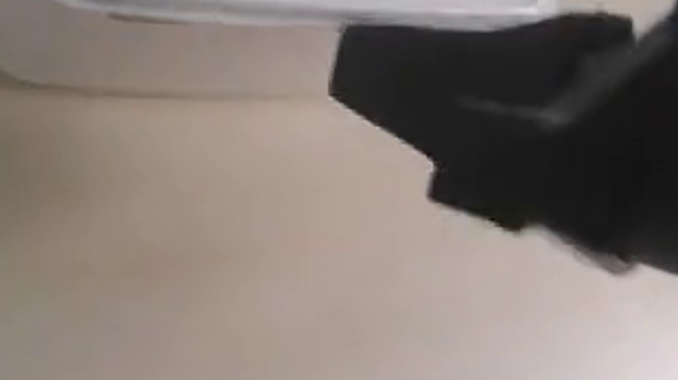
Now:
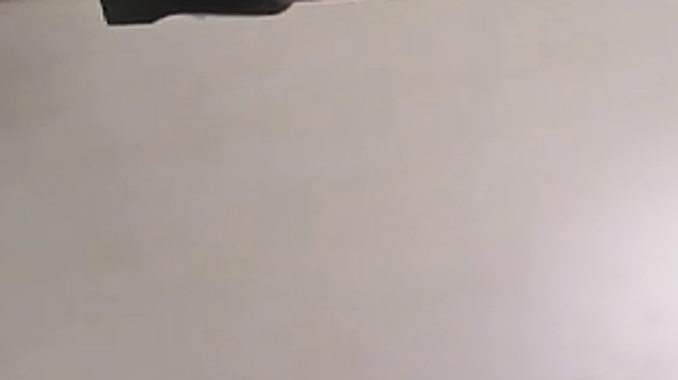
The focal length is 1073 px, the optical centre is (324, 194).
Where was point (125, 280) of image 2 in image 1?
out of view
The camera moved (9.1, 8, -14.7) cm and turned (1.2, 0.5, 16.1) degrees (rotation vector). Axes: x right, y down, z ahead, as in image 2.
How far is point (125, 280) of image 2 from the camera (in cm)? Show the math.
Match in image 1: out of view, so can't triangulate
Depth by eye ~ 43.3 cm
